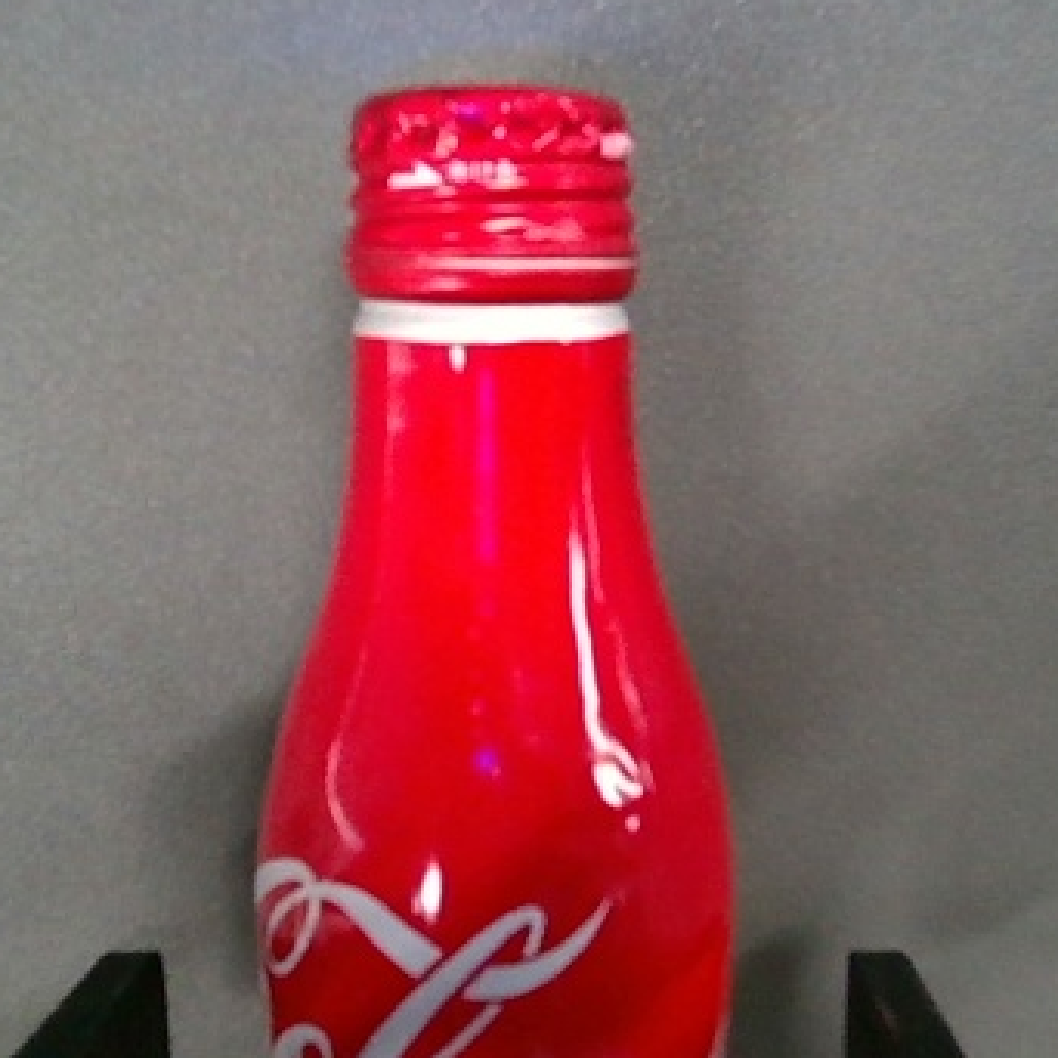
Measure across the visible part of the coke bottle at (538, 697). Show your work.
Actual span ≈ 4.1 cm
Edge pixels: (292, 697), (700, 697)
Span in the image = 700 − 292 = 408 px
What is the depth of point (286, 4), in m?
0.132
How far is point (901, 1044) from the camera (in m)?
0.116
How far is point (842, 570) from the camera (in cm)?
15.2
